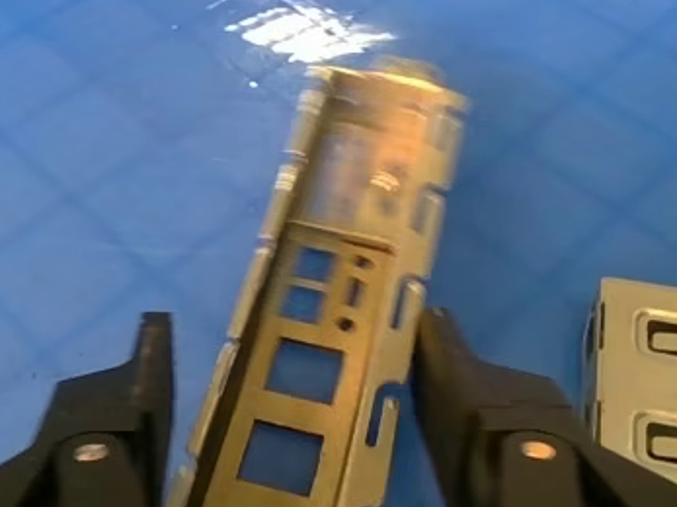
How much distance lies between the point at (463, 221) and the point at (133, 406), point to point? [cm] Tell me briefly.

approx 11.0cm

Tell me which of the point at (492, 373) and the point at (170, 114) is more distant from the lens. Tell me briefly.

It would be the point at (170, 114).

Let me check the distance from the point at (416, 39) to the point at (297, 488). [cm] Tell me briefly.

It's about 14.5cm.

